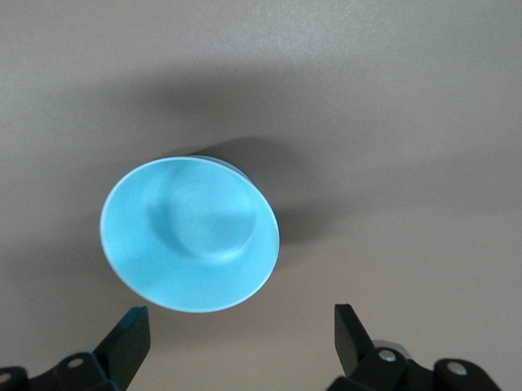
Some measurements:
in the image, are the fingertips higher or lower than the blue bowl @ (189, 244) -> lower
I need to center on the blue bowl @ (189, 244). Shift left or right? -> left
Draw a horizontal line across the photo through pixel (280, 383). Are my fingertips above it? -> yes
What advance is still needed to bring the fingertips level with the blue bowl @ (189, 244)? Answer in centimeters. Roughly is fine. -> approximately 10 cm
